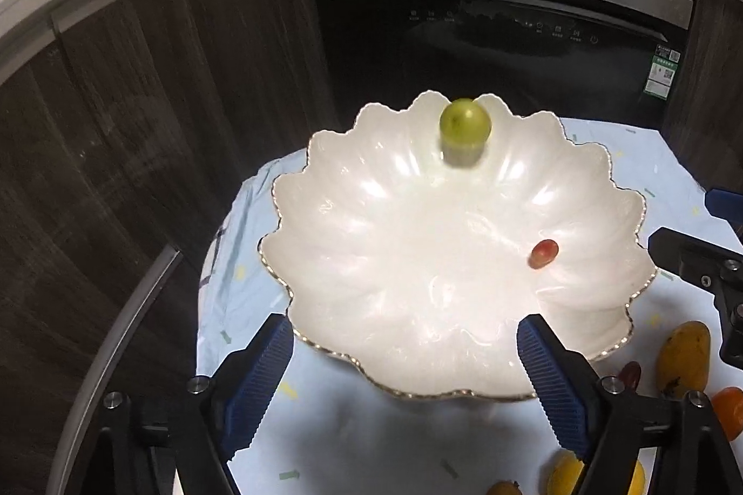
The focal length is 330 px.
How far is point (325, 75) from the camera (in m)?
0.561
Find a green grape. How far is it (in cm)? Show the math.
Pixel: (464, 123)
Edge pixels: (439, 123), (491, 123)
Size in pixels = 491 - 439 = 52 px
Real size ≈ 4.7 cm
Depth = focal length × real size / size in pixels = 330 × 4.7 / 52 = 29.8 cm
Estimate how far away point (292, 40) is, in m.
0.493
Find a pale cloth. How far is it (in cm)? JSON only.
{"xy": [354, 466], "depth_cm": 16.7}
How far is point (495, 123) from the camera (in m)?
0.307
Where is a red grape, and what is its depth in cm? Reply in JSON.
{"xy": [544, 251], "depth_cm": 24.3}
